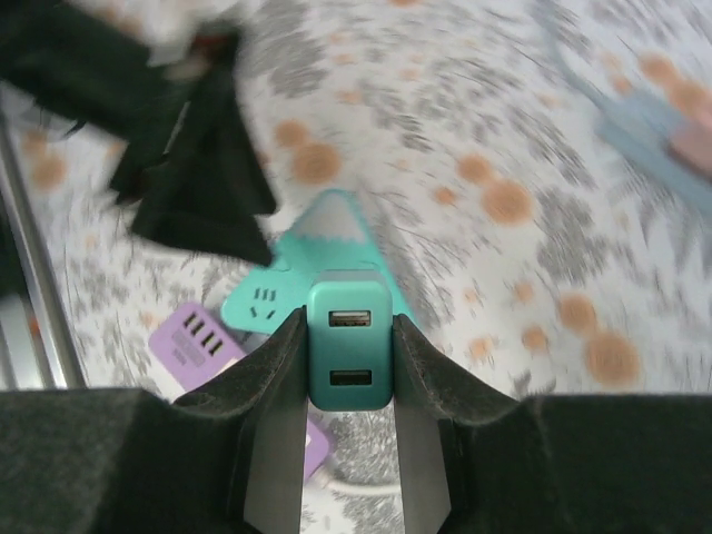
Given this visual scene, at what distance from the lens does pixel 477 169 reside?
386mm

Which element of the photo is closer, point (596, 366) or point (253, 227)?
point (253, 227)

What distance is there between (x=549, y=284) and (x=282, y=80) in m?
0.317

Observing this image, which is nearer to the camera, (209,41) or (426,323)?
(209,41)

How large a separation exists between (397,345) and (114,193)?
17.8 cm

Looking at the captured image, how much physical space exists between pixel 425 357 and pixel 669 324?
0.320m

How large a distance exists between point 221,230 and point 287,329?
144mm

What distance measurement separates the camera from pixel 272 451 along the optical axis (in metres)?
0.068

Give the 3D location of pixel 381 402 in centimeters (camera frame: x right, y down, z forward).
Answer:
(0.7, 4.1, 13.1)

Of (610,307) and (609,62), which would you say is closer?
(610,307)

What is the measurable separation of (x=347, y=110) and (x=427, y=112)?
2.99 inches

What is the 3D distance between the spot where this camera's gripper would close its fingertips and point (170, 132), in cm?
12.9

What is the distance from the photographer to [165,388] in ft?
1.147

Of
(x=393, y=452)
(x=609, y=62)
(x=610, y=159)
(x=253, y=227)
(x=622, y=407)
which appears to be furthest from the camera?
(x=609, y=62)

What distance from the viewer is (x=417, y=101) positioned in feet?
1.358

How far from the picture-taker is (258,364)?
0.313ft

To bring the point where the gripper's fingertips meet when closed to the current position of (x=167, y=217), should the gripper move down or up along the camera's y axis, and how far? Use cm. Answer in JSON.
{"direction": "up", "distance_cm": 4.4}

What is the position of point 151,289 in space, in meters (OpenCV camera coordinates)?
(-0.179, 0.021, 0.378)

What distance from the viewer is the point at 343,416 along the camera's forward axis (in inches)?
13.02

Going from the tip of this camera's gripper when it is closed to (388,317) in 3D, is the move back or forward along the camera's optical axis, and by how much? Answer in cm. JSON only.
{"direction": "back", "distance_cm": 1.8}

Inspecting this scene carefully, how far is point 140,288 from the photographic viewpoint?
1.244ft

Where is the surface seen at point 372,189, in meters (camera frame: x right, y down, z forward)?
(0.012, -0.067, 0.389)

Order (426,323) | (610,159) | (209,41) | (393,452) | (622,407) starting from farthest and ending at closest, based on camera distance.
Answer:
(610,159)
(426,323)
(393,452)
(209,41)
(622,407)

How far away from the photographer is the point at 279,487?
76mm

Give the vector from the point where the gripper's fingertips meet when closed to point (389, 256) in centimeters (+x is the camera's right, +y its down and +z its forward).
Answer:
(2.8, -2.7, 21.9)

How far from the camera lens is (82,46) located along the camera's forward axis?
19.2 centimetres
